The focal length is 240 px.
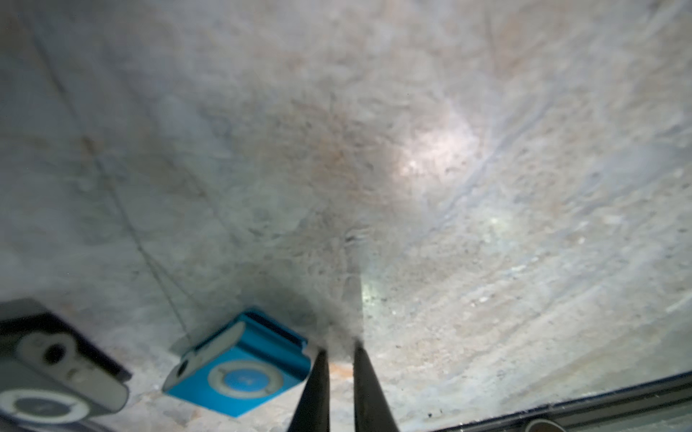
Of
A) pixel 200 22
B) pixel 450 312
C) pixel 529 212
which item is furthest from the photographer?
pixel 450 312

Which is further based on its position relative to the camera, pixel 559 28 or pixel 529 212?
pixel 529 212

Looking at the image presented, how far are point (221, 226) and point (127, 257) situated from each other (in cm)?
2.6

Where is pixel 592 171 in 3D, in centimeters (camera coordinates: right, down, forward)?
(6.2, -1.1, 6.0)

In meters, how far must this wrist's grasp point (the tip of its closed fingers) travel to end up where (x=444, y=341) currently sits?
0.041

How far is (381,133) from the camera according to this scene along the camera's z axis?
5.1cm

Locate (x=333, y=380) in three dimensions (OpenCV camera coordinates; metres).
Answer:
(-0.003, 0.065, 0.105)

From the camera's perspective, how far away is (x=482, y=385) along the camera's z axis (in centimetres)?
12.1

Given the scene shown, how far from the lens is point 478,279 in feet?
0.255

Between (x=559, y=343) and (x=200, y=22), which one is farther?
(x=559, y=343)

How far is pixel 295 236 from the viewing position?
63mm

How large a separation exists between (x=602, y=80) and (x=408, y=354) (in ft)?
0.315

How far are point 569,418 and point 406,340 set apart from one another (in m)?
0.157

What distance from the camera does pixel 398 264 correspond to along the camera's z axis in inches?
2.81

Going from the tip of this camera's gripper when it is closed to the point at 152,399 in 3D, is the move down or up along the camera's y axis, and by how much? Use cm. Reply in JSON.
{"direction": "down", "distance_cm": 2.0}

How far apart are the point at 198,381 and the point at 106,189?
60 millimetres

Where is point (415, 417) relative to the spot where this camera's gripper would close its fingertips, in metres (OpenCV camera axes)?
(0.042, 0.054, 0.042)

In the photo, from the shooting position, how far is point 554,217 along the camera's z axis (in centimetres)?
6.7

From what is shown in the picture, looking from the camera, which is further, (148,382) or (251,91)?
(148,382)

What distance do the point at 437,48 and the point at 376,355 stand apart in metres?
0.096

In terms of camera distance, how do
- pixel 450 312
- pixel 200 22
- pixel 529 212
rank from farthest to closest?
pixel 450 312
pixel 529 212
pixel 200 22

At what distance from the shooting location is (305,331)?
0.279 ft

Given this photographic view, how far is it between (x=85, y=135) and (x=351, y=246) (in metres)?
0.059

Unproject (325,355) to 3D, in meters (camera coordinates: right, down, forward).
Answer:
(-0.006, 0.045, 0.087)

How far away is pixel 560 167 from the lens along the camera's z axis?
5.8cm

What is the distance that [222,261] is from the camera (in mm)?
65

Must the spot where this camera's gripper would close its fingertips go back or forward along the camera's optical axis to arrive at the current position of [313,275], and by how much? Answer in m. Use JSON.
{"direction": "back", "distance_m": 0.025}
